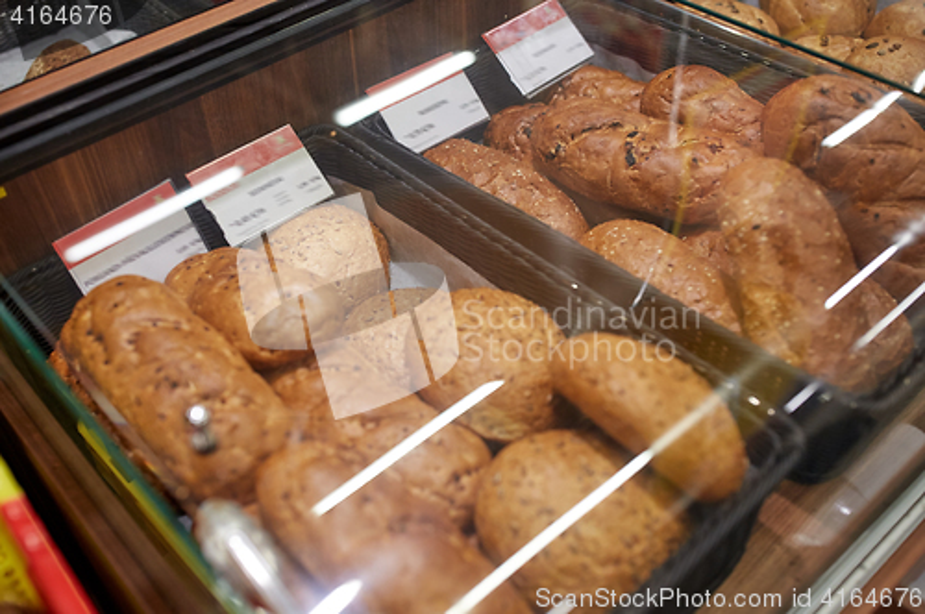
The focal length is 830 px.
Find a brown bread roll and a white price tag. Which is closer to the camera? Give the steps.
Brown bread roll: pixel (176, 381), depth: about 41.4 cm
White price tag: pixel (263, 185), depth: about 57.2 cm
Compare the depths: 41.4 < 57.2
Answer: brown bread roll
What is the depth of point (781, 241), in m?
0.50
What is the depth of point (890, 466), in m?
0.51
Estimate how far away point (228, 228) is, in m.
0.55
